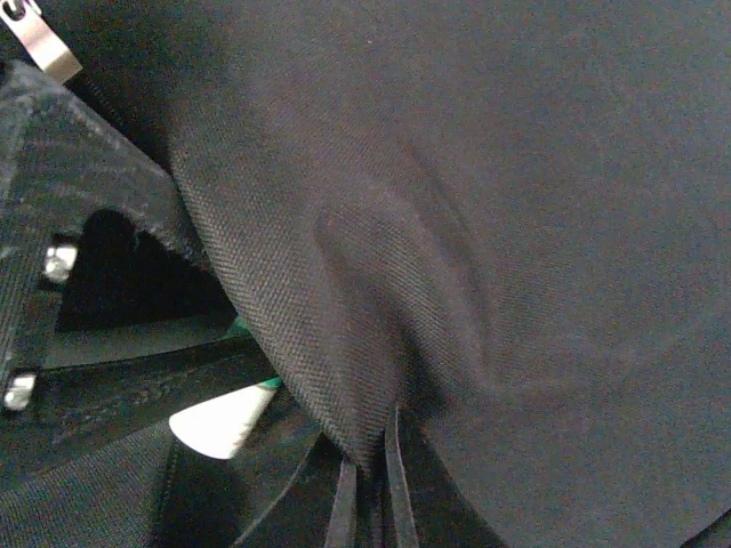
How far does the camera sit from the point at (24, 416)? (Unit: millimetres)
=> Estimated at 70 mm.
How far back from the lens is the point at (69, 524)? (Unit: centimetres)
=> Around 12.0 cm.
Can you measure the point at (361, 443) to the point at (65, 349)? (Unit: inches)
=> Somewhere around 2.9 in.
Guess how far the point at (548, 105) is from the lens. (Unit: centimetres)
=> Around 23.2 cm.
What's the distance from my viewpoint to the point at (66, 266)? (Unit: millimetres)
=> Estimated at 69 mm.
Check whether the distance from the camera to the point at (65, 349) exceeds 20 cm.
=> nope
